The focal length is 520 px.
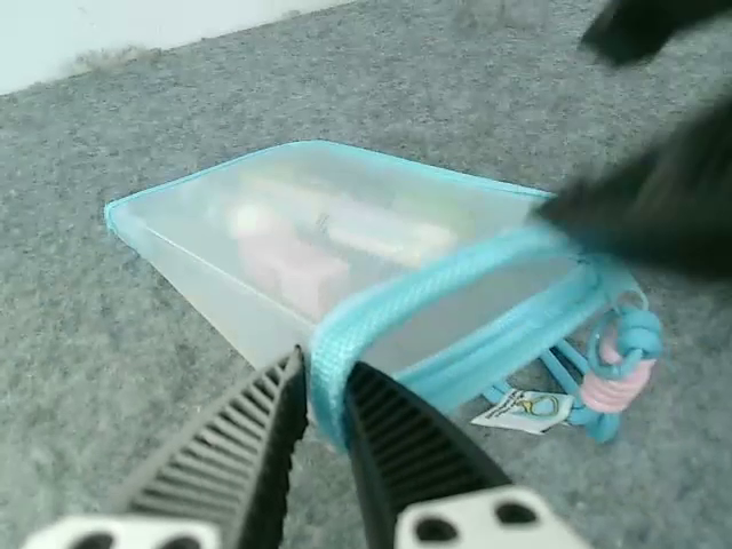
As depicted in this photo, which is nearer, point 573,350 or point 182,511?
point 182,511

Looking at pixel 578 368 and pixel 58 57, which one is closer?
pixel 578 368

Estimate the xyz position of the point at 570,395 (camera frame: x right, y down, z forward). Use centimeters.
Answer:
(8.5, 4.9, 21.4)

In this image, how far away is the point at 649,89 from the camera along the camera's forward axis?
342mm

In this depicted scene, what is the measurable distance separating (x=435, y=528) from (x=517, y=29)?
1.342 ft

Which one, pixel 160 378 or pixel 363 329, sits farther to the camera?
pixel 160 378

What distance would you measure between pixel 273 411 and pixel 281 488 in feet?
0.045

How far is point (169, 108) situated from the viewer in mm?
352

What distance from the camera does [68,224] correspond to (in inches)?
11.27

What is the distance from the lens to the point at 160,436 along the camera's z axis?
0.698 feet

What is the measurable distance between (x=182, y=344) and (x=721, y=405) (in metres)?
0.234

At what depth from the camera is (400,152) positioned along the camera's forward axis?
1.027 ft

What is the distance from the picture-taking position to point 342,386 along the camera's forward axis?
108 mm

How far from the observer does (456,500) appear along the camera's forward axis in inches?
2.91

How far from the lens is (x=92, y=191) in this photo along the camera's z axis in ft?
0.992

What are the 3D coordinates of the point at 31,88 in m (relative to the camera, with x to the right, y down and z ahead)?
(-0.239, -0.136, 0.372)

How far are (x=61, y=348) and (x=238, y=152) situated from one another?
15.0 cm
